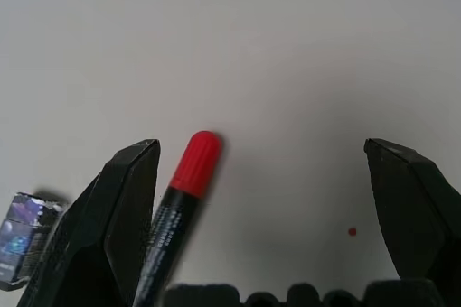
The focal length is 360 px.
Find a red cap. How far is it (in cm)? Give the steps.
Pixel: (195, 170)
Edge pixels: (186, 191), (212, 133)
Apparent size = sqrt((212 - 186)**2 + (191 - 133)**2) = 64 px
True size ~ 3.2 cm
Depth = focal length * true size / apparent size = 360 * 3.2 / 64 = 18.0 cm
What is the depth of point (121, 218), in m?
0.09
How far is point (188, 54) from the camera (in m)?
0.20
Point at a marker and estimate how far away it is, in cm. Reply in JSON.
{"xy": [174, 213], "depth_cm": 16.9}
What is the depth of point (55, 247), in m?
0.08
